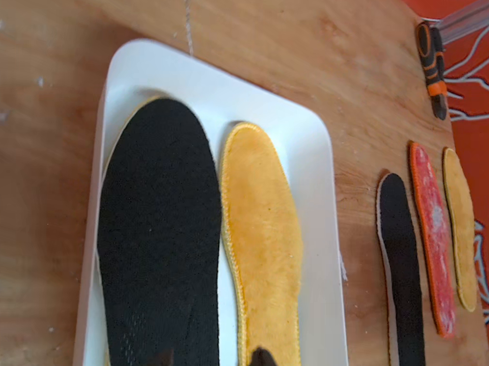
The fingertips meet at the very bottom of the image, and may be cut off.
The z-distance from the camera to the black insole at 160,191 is 189 mm.
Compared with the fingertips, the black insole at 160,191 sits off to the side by 26 mm to the left.
